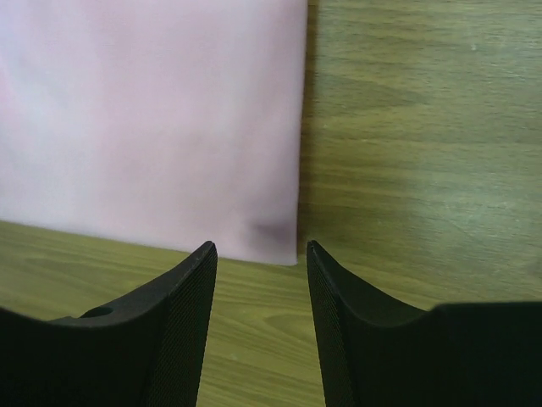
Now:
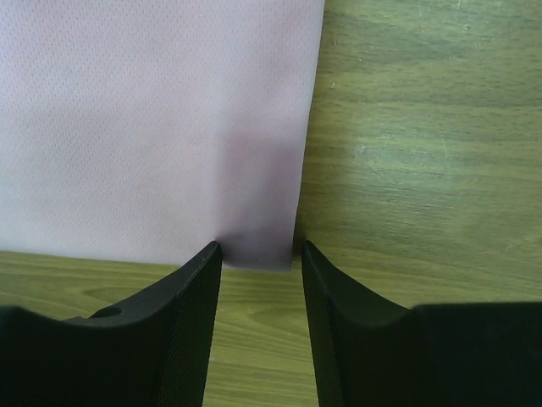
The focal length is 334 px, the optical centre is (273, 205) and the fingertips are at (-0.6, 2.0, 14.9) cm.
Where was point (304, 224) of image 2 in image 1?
[305, 232]
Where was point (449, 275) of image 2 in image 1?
[441, 296]
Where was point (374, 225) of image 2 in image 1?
[367, 243]
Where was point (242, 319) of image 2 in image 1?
[258, 321]
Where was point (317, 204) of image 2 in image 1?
[315, 222]
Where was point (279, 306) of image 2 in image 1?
[289, 312]
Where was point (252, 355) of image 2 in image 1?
[267, 358]
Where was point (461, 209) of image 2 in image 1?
[444, 232]
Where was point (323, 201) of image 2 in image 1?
[321, 219]
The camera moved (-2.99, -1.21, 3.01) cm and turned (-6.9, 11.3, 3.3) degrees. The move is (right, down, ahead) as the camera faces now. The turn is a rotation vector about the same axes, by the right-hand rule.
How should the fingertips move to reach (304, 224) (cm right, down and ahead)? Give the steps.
In image 1: (305, 232)
Lens distortion: small
With the camera's turn undone = (305, 232) rotated by (6.9, -11.3, -3.3) degrees = (239, 192)
Parallax in x = 239 - 304 = -65 px
Pixels from centre = 239 - 273 = -34 px
Depth = (focal length * move right - pixels from centre * move ahead) / parallax = (334 * (-2.99) - (-34) * 3.01) / (-65) = (-998.66 - (-102.34)) / (-65) = -896.32 / (-65) = 13.8 cm
Right of the camera = (x - centre x) * depth / focal length = (304 - 273) * 13.8 / 334 = 1.3 cm
Down from the camera = (y - centre y) * depth / focal length = (224 - 205) * 13.8 / 334 = 0.8 cm
Offset = (right, down, depth) - fingertips = (1.3, 0.8, 13.8) - (-0.6, 2.0, 14.9) = (1.9, -1.2, -1.1) cm
If I closed now, would that point be between the fingertips? maybe
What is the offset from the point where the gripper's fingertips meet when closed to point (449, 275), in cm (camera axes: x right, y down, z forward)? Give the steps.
In image 1: (441, 296)
Lens distortion: small
With the camera's turn undone = (441, 296) rotated by (6.9, -11.3, -3.3) degrees = (366, 242)
Parallax in x = 366 - 449 = -83 px
Pixels from centre = 366 - 273 = 93 px
Depth = (focal length * move right - pixels from centre * move ahead) / parallax = (334 * (-2.99) - 93 * 3.01) / (-83) = (-998.66 - 279.93) / (-83) = -1278.59 / (-83) = 15.4 cm
Right of the camera = (x - centre x) * depth / focal length = (449 - 273) * 15.4 / 334 = 8.1 cm
Down from the camera = (y - centre y) * depth / focal length = (275 - 205) * 15.4 / 334 = 3.2 cm
Offset = (right, down, depth) - fingertips = (8.1, 3.2, 15.4) - (-0.6, 2.0, 14.9) = (8.7, 1.2, 0.5) cm
If I closed now, would that point be between the fingertips? no
